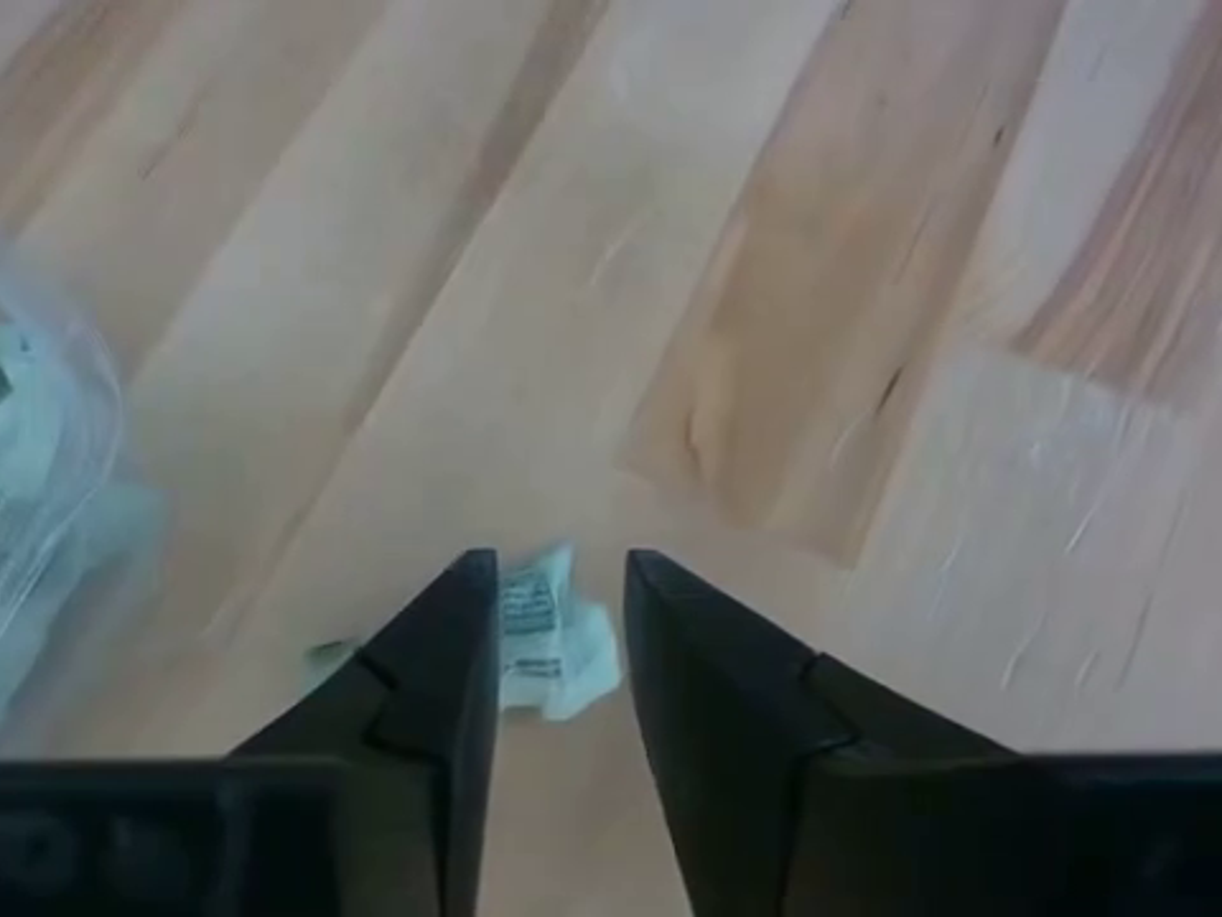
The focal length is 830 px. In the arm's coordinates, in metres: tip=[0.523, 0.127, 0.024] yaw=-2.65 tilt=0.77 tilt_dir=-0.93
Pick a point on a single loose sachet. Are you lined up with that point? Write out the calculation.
Single loose sachet: at (546, 635)
Going straight down, the gripper lands at: (583, 622)
Gap right in the picture ≈ -0.006 m
Gap up in the picture ≈ -0.003 m
Picture right, in the arm's axes = (cos(yaw), sin(yaw)) = (cos(-2.65), sin(-2.65)) = (-0.882, -0.472)
Picture up, in the arm's axes = (-sin(yaw), cos(yaw)) = (0.472, -0.882)
Move = gap right × picture right + gap up × picture up = -0.006 × (-0.882, -0.472) + (-0.003) × (0.472, -0.882) = (0.004, 0.005) m
Target = tip + move = (0.523, 0.127) + (0.004, 0.005) = (0.527, 0.132) m
Length of the move = √(0.004² + 0.005²) = 0.006 m
Lined up (within 0.02 m)? 0.006 < 0.02, so yes
